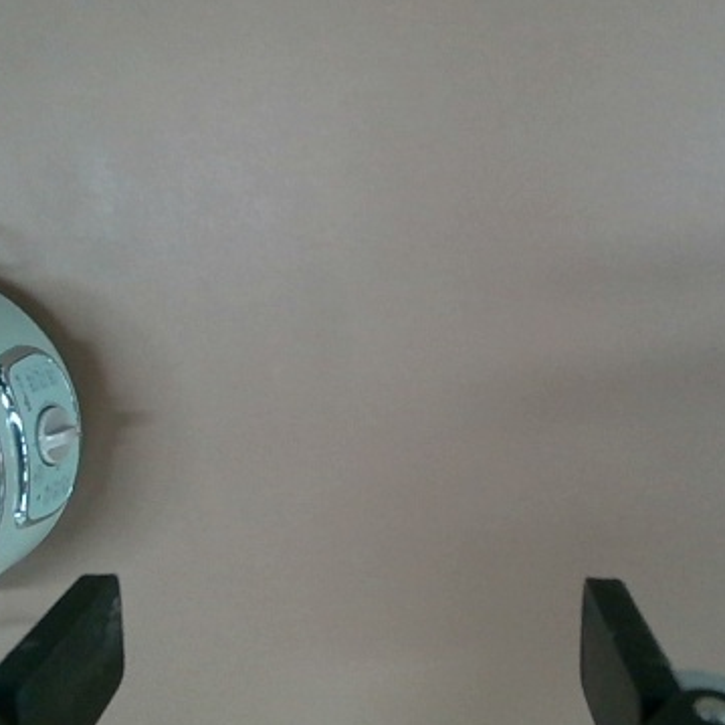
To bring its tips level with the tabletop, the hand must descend 44.9 cm.
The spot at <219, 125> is 0.0 cm above the tabletop.
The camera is 60.5 cm above the tabletop.
